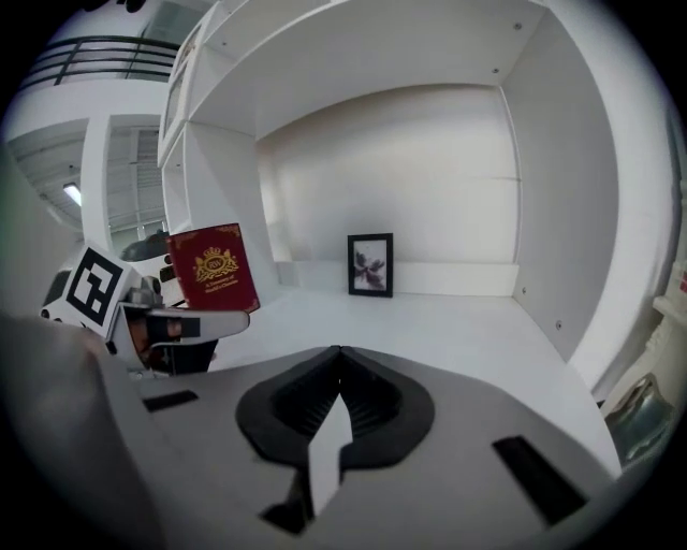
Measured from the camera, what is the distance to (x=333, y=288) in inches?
18.31

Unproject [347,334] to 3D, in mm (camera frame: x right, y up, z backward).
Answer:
(7, -111, -270)

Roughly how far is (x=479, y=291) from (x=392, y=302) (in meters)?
0.212

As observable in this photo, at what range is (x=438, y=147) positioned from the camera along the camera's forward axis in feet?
0.939

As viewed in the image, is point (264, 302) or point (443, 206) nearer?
point (443, 206)

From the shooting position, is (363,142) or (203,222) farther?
(363,142)

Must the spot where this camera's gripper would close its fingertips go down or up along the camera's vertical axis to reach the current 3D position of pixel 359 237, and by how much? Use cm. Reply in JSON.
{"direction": "up", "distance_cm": 13.3}

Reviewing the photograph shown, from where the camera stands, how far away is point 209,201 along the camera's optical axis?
306 millimetres

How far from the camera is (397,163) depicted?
13.42 inches

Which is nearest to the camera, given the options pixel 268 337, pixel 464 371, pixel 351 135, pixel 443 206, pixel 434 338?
pixel 464 371

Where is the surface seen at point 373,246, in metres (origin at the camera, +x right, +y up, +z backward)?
(0.071, 0.058, -0.376)

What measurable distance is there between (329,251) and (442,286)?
337 millimetres

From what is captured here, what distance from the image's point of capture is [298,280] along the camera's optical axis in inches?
20.06

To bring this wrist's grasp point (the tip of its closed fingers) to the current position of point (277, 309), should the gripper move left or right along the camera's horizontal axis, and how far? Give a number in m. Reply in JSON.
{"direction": "left", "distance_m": 0.155}

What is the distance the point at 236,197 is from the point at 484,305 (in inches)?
25.88

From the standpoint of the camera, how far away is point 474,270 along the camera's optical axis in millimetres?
306

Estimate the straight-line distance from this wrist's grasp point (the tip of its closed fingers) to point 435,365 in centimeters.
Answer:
16.7

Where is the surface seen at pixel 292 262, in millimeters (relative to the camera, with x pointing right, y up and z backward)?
(-162, 26, -504)

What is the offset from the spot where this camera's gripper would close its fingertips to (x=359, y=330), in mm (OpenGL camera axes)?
(35, -53, -171)

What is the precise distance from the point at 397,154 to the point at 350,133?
144mm

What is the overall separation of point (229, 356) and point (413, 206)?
0.495 meters

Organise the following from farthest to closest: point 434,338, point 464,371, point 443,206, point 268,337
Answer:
point 443,206, point 268,337, point 434,338, point 464,371

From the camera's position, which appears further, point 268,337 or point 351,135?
point 351,135

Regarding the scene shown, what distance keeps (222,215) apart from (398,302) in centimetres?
47.7

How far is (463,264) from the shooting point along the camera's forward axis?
31.5 centimetres

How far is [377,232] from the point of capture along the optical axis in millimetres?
419

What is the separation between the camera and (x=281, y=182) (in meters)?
0.508
